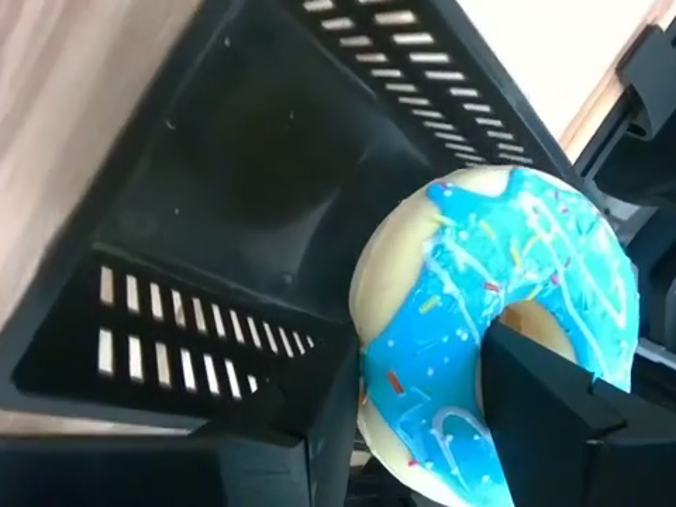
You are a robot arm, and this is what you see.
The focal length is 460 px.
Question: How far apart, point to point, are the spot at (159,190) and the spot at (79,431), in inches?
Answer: 3.7in.

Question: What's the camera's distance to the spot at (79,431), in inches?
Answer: 6.6in.

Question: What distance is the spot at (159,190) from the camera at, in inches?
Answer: 5.5in.

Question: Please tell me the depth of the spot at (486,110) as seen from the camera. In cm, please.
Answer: 13.0cm.

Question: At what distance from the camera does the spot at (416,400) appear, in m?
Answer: 0.088m.

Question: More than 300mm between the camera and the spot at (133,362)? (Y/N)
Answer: N.

